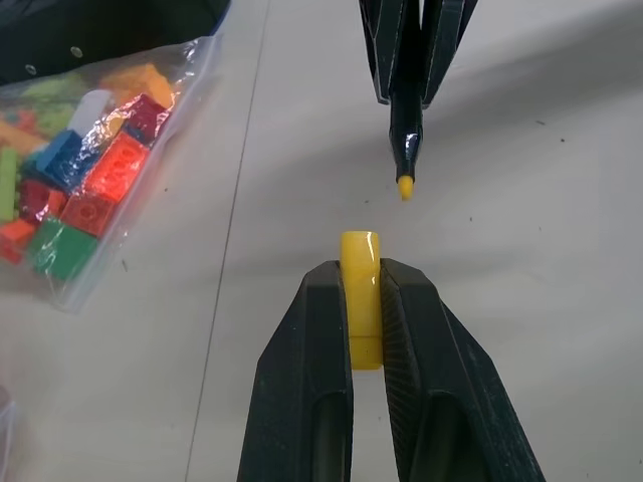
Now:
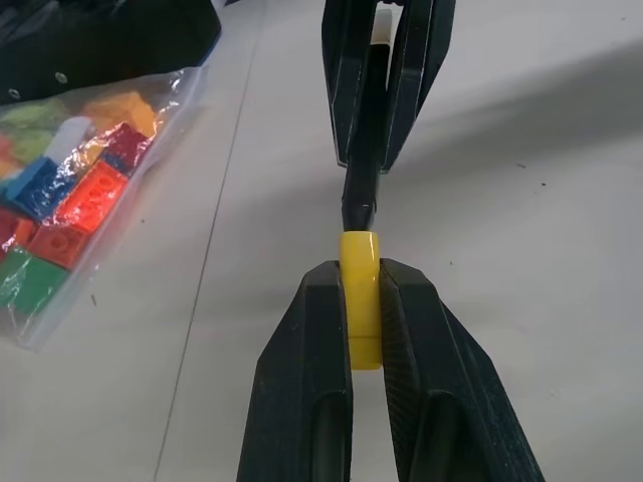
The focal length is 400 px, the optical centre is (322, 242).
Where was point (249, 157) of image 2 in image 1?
[268, 124]
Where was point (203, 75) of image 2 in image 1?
[217, 44]
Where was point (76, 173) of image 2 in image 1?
[101, 144]
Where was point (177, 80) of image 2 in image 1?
[192, 50]
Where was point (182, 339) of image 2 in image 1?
[213, 299]
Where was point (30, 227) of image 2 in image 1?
[61, 197]
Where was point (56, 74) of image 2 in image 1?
[72, 49]
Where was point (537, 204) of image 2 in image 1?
[557, 158]
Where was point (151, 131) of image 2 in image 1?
[169, 102]
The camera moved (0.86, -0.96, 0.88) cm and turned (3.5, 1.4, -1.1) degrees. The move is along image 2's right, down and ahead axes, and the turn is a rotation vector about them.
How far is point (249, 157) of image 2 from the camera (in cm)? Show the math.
Match in image 1: (268, 124)
Lens distortion: small
With the camera's turn undone = (268, 124) rotated by (-3.5, -1.4, 1.1) degrees = (261, 149)
Disparity in x = 261 - 249 = 12 px
Pixels from centre = 261 - 322 = -61 px
Depth = (focal length × move right - pixels from centre × move ahead) / disparity = (400 × 0.86 - (-61) × 0.88) / 12 = (344 - (-53.68)) / 12 = 397.68 / 12 = 33.1 cm
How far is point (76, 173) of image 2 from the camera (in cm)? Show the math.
Match in image 1: (101, 144)
Lens distortion: small
With the camera's turn undone = (101, 144) rotated by (-3.5, -1.4, 1.1) degrees = (93, 164)
Disparity in x = 93 - 76 = 17 px
Pixels from centre = 93 - 322 = -229 px
Depth = (focal length × move right - pixels from centre × move ahead) / disparity = (400 × 0.86 - (-229) × 0.88) / 17 = (344 - (-201.52)) / 17 = 545.52 / 17 = 32.1 cm
